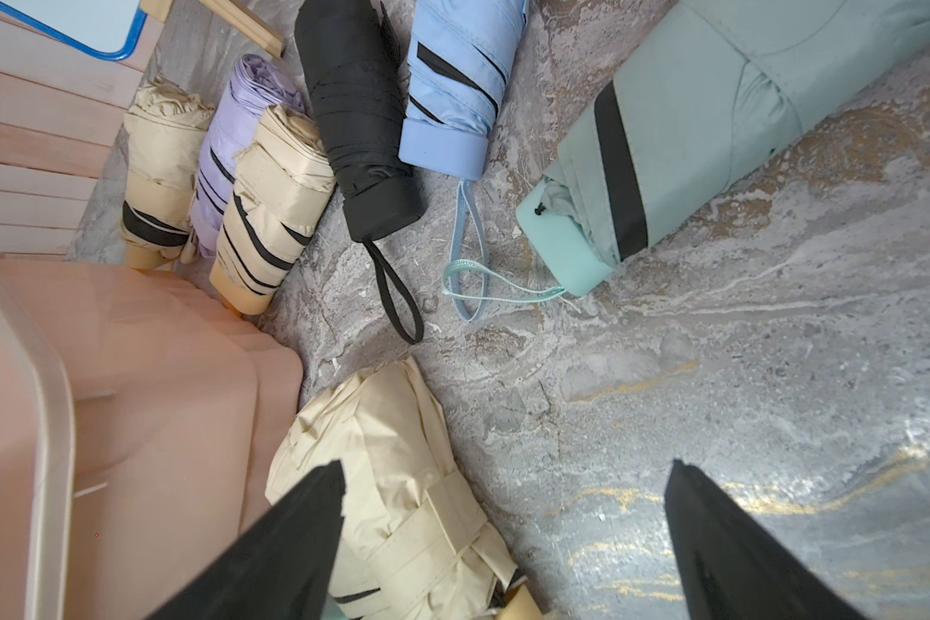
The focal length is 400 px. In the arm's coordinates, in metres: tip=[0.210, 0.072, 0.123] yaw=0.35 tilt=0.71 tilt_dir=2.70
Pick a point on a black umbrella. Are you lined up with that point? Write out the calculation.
Black umbrella: pixel (347, 45)
Where the gripper would land if lowered straight down: (631, 377)
Gap right in the image ≈ -0.165 m
Gap up in the image ≈ 0.178 m
Image right, in the arm's axes = (cos(yaw), sin(yaw)) = (cos(0.35), sin(0.35)) = (0.939, 0.343)
Image up, in the arm's axes = (-sin(yaw), cos(yaw)) = (-0.343, 0.939)
Move = gap right × image right + gap up × image up = -0.165 × (0.939, 0.343) + 0.178 × (-0.343, 0.939) = (-0.216, 0.111) m
Target = tip + move = (0.210, 0.072) + (-0.216, 0.111) = (-0.006, 0.183) m
Length of the move = √((-0.216)² + 0.111²) = 0.243 m
Lined up (within 0.02 m)? 0.243 ≥ 0.02, so no
